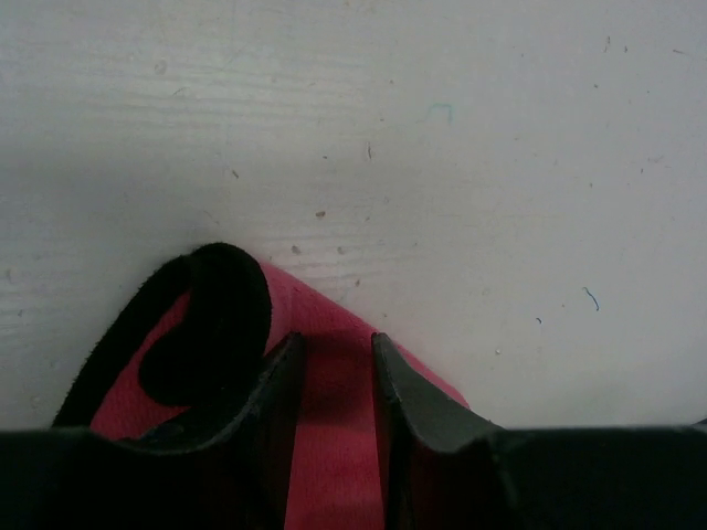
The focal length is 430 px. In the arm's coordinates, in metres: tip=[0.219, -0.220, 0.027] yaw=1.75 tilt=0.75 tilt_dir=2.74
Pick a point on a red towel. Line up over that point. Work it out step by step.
Red towel: pixel (315, 315)
Spot straight below the gripper: (329, 332)
Offset right in the image ~ -0.005 m
Offset up in the image ~ 0.007 m
Image right, in the arm's axes = (cos(yaw), sin(yaw)) = (cos(1.75), sin(1.75)) = (-0.178, 0.984)
Image up, in the arm's axes = (-sin(yaw), cos(yaw)) = (-0.984, -0.178)
Move = offset right * image right + offset up * image up = -0.005 * (-0.178, 0.984) + 0.007 * (-0.984, -0.178) = (-0.006, -0.006) m
New position = tip + move = (0.219, -0.220) + (-0.006, -0.006) = (0.213, -0.226) m
Distance to move = sqrt((-0.006)**2 + (-0.006)**2) = 0.008 m
Already lined up (within 0.02 m)? 0.008 < 0.02, so yes
